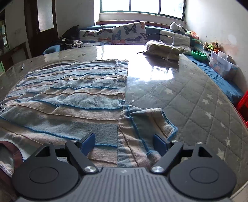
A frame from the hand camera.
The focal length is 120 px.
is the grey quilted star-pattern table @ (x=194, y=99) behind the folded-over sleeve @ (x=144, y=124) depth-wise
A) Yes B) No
A) Yes

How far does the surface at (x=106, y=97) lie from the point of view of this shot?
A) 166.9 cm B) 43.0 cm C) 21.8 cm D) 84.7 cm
C) 21.8 cm

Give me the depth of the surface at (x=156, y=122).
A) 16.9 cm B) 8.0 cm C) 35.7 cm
A) 16.9 cm

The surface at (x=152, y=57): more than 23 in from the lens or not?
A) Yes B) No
B) No

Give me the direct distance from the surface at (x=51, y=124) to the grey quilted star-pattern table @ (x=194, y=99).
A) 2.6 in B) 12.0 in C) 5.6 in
B) 12.0 in

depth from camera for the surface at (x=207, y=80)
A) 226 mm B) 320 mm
B) 320 mm

